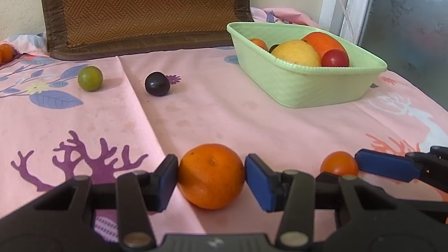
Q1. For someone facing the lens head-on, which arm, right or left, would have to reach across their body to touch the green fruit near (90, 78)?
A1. left

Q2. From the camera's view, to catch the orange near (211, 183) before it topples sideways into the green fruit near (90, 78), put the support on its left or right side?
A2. left

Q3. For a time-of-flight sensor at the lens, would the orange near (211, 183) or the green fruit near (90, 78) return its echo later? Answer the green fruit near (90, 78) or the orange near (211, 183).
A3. the green fruit

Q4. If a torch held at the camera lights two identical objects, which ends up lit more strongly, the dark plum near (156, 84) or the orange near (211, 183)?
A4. the orange

